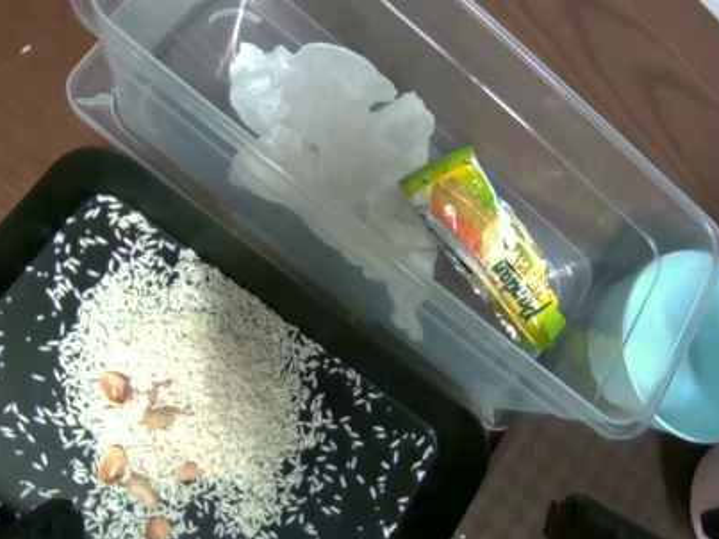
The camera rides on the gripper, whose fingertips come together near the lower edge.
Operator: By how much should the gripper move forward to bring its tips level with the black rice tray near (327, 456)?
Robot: 19.2 centimetres
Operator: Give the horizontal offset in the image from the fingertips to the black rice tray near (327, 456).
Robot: 0.9 centimetres right
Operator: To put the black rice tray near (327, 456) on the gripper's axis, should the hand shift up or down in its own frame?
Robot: down
